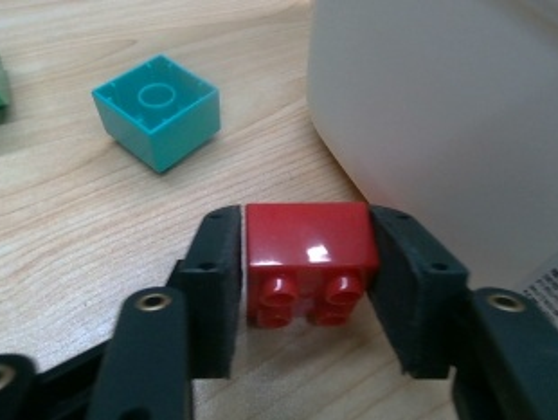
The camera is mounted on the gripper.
If the teal brick at (157, 110) stays put, which way does the white bin at (461, 116) go to reach it, right or left?
a. left
b. right
a
Would the teal brick at (157, 110) turn out too wide for fingers spreading to 2 cm?
a. No
b. Yes
b
which way does the red brick at (308, 244) need to move to get to the white bin at (461, 116)? left or right?
a. left
b. right
b
Where is the teal brick at (157, 110) vertically in the frame compared to the red brick at (308, 244), up or down?
a. up
b. down
a
